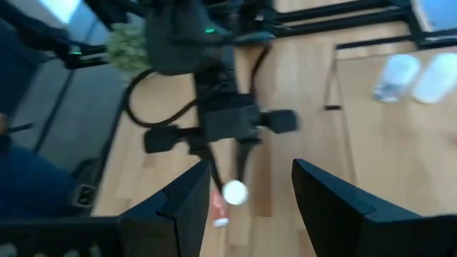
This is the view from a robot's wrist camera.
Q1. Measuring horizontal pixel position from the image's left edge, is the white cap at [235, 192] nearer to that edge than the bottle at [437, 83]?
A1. Yes

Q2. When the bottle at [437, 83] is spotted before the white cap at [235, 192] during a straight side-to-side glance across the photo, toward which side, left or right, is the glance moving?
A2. Left

